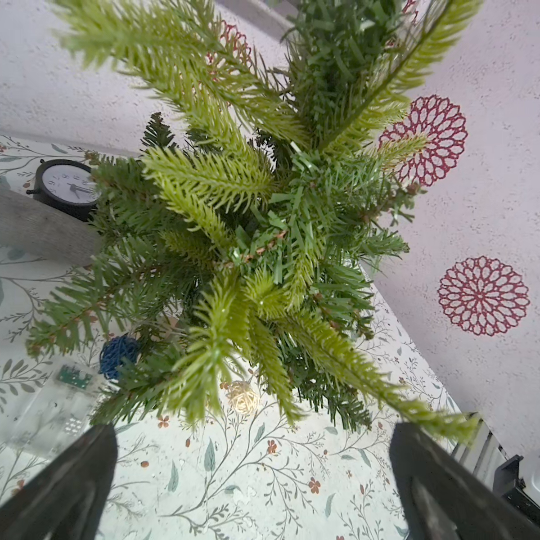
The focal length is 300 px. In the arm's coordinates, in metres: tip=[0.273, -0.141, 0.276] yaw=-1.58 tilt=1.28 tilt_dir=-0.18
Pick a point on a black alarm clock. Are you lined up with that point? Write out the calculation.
Black alarm clock: pixel (64, 188)
Spot straight below the gripper: (100, 526)
Gap right in the picture ≈ -0.166 m
Gap up in the picture ≈ 0.325 m
Picture right, in the arm's axes = (cos(yaw), sin(yaw)) = (cos(-1.58), sin(-1.58)) = (-0.009, -1.000)
Picture up, in the arm's axes = (-sin(yaw), cos(yaw)) = (1.000, -0.009)
Move = gap right * picture right + gap up * picture up = -0.166 * (-0.009, -1.000) + 0.325 * (1.000, -0.009) = (0.326, 0.163) m
New position = tip + move = (0.273, -0.141) + (0.326, 0.163) = (0.599, 0.022) m
Length of the move = sqrt(0.326^2 + 0.163^2) = 0.364 m
Lined up (within 0.02 m)? 0.364 >= 0.02, so no
